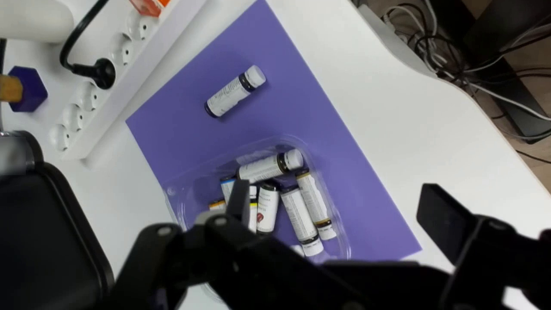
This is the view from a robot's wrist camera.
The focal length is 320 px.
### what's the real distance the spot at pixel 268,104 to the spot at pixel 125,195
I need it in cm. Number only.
26.8

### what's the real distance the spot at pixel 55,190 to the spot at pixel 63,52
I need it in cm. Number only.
27.2

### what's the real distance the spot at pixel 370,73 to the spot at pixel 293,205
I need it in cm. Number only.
16.1

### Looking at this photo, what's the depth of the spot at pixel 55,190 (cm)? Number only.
50.5

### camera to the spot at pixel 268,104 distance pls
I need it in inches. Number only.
14.5

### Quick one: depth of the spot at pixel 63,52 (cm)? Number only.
33.0

